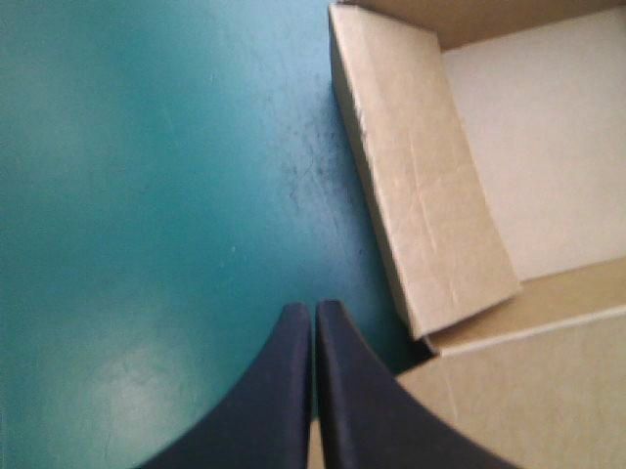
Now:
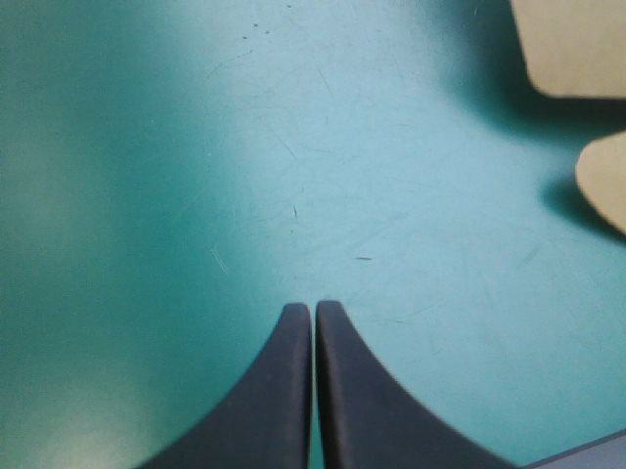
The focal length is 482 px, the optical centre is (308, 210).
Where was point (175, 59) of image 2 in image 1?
[157, 293]
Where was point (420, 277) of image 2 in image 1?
out of view
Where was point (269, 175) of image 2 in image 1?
hidden
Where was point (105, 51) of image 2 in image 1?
[88, 286]
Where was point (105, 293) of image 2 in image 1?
out of view
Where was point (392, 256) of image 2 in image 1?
out of view
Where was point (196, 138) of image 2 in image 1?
[182, 385]
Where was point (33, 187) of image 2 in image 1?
[41, 439]
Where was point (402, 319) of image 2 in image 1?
out of view
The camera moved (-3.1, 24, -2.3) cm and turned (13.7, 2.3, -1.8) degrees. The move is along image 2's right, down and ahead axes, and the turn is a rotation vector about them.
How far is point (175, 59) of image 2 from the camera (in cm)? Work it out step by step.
In image 1: (157, 293)
Lens distortion: small
With the camera's turn undone = (157, 293) rotated by (-13.7, -2.3, 1.8) degrees = (119, 416)
Parallax in y = 416 - 59 = 357 px
Pixels from centre = 416 - 210 = 206 px
Depth = (focal length * move down - pixels from centre * move ahead) / parallax = (482 * 24 - 206 * (-2.3)) / 357 = (11568 - (-473.8)) / 357 = 12041.8 / 357 = 33.7 cm
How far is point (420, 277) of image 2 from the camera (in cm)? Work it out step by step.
In image 1: out of view, so can't triangulate
Depth by eye ~ 28.3 cm
